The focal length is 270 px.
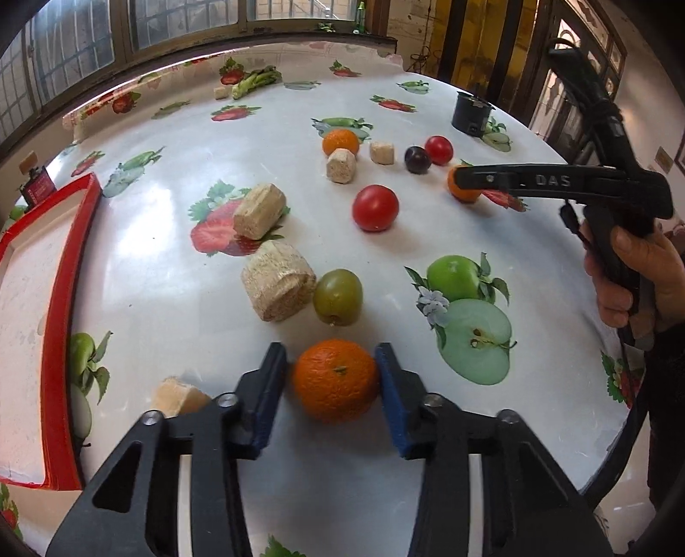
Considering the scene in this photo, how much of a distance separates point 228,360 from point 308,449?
0.195 feet

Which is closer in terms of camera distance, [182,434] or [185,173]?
[182,434]

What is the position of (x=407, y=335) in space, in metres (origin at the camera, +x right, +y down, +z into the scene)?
(0.036, 0.031, 0.140)

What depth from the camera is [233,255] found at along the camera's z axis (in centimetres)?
16.1

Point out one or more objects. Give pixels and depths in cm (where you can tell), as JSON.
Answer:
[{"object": "red-rimmed white tray", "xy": [66, 309]}, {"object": "orange", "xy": [335, 379], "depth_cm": 9.6}]

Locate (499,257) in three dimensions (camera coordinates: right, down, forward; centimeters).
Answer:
(12.6, -1.7, 18.6)

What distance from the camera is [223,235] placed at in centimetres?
17.1

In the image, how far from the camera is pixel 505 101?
1064 mm

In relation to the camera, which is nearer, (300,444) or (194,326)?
(300,444)

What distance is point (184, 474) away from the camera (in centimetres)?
8.3

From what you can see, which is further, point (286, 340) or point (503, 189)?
point (503, 189)

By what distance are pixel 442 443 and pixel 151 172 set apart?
32.8 cm

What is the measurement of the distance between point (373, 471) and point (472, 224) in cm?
19.7

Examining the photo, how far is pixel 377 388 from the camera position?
10.3 centimetres

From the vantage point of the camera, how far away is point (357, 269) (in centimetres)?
16.4

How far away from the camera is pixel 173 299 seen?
5.40 inches

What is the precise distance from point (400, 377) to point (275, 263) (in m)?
0.073

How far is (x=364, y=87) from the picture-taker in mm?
443
